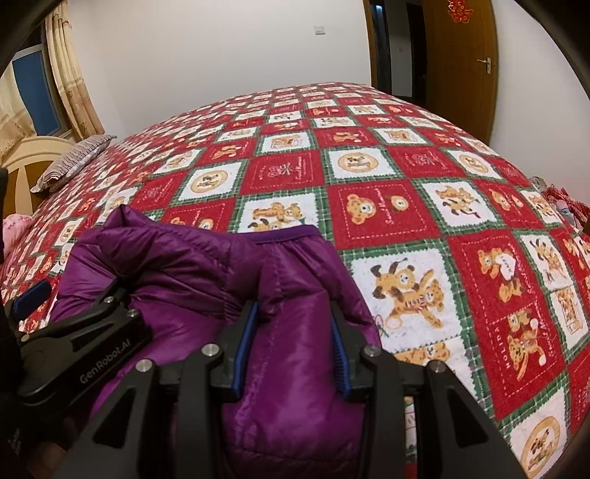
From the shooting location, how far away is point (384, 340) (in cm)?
11.0

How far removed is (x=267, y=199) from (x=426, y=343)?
0.582 feet

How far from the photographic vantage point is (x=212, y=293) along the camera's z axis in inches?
5.23

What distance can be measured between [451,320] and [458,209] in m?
0.12

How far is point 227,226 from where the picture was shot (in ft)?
0.64

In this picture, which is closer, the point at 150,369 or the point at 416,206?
the point at 150,369

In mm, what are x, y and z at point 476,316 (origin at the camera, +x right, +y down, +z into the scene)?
(118, 40, 101)

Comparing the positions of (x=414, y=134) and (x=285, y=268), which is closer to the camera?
(x=285, y=268)

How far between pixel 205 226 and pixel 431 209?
20.7 centimetres

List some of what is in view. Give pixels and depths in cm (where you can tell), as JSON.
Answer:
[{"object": "wooden door", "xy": [461, 63]}, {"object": "jacket", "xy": [291, 369], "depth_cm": 8.8}]

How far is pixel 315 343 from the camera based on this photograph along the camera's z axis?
0.315 feet

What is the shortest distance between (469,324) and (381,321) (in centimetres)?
6.0

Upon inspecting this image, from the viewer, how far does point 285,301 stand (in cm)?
11.9

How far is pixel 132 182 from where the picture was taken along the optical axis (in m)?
0.33

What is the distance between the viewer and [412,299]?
0.401ft

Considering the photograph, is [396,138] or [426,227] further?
[396,138]

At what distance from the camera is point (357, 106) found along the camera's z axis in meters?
0.42

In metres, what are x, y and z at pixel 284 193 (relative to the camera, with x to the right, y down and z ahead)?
(-0.004, -0.057, 0.214)
